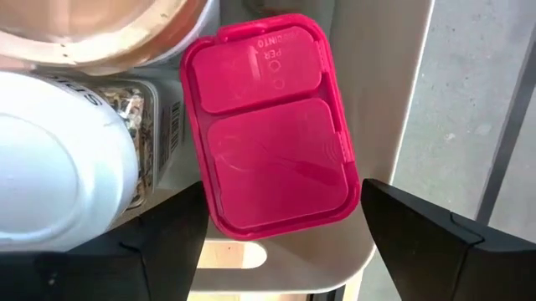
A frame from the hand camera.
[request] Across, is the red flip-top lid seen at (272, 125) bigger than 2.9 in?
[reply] no
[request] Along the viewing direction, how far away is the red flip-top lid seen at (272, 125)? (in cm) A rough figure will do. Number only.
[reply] 8
